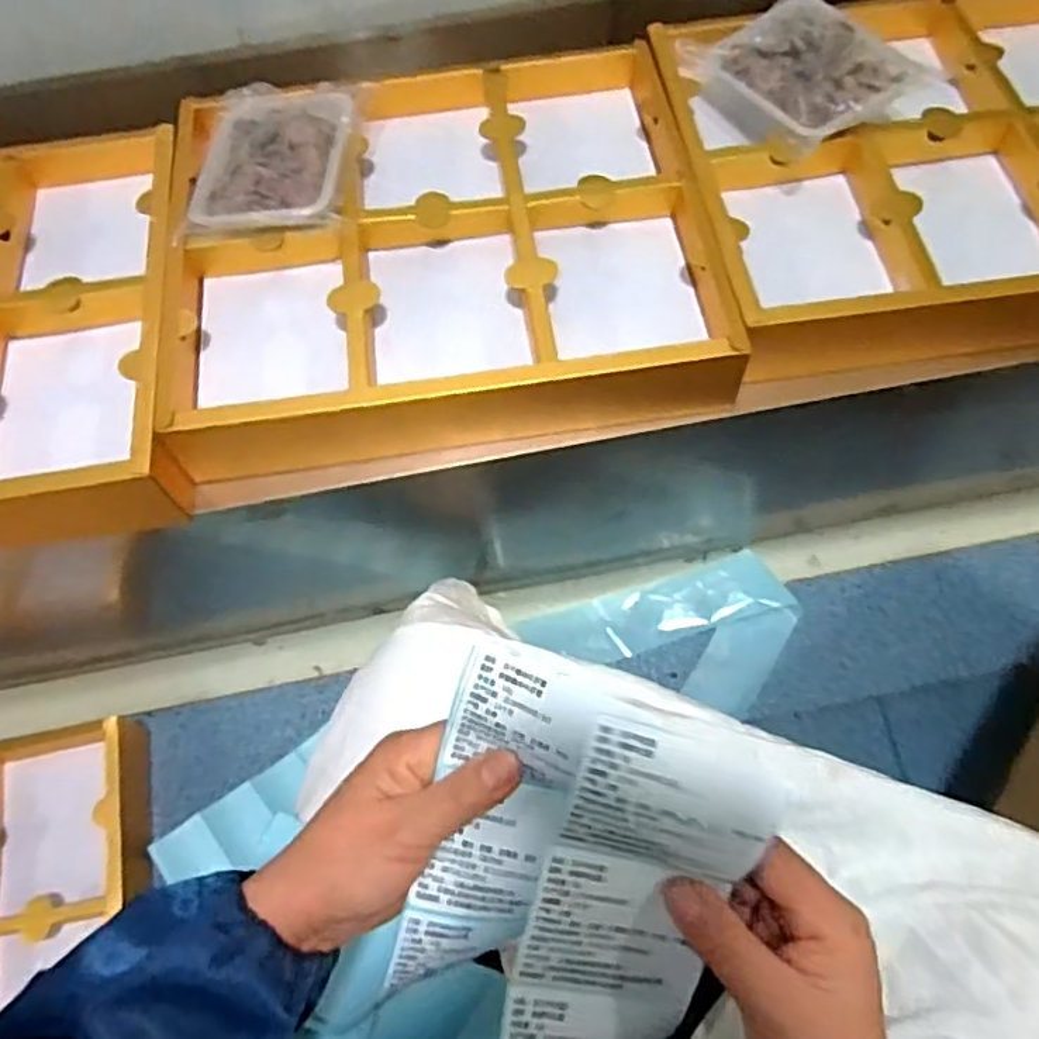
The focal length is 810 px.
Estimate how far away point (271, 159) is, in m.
0.70
